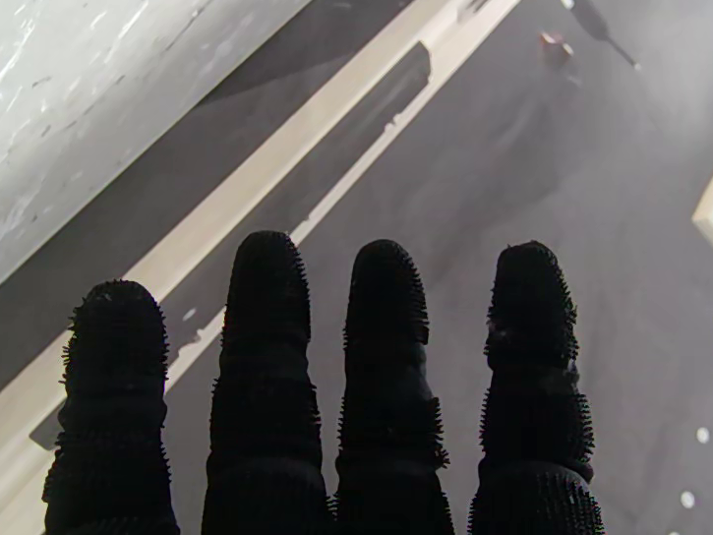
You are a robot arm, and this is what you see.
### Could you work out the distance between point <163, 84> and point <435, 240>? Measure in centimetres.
Around 33.9 cm.

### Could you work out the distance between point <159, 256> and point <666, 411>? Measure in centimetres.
Around 66.0 cm.

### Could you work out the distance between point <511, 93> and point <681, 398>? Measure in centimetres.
Around 47.7 cm.

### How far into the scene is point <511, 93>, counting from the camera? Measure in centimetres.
Depth: 72.1 cm.

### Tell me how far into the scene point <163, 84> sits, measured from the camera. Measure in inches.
It's 17.8 in away.

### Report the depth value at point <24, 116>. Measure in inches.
12.4 in or so.

